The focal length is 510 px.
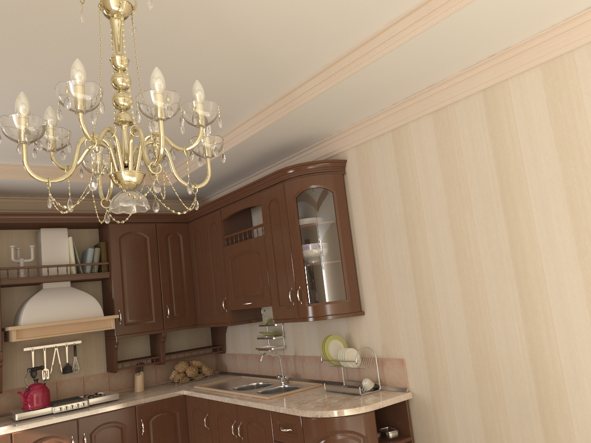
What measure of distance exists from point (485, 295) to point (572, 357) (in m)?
0.48

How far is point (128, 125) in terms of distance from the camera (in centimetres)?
132

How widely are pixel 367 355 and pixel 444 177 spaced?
1237mm

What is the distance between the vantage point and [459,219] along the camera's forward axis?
8.89 ft

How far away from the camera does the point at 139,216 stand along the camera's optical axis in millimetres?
4371

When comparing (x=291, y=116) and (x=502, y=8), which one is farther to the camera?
(x=291, y=116)

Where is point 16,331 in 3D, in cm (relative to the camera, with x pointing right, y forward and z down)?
(-195, 358, 77)

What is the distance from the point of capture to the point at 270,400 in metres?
3.20

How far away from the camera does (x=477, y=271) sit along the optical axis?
262cm

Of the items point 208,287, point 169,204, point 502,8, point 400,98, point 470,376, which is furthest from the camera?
point 169,204

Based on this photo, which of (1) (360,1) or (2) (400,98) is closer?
(1) (360,1)

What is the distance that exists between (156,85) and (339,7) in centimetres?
124

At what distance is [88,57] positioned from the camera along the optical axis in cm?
227

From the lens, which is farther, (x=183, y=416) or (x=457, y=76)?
(x=183, y=416)

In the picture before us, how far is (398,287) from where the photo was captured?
3.05m

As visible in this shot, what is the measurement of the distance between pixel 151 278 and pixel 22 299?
98 centimetres

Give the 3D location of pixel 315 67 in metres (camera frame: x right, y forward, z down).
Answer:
(0.11, 2.63, -0.79)

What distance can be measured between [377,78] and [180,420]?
295 cm

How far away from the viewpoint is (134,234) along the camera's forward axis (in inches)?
171

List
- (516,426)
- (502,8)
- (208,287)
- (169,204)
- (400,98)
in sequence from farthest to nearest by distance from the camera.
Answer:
(169,204) → (208,287) → (400,98) → (516,426) → (502,8)

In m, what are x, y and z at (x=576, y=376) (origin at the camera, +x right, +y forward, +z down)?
(1.23, 2.24, 0.68)

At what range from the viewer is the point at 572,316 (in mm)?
2250

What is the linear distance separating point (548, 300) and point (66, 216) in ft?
11.2
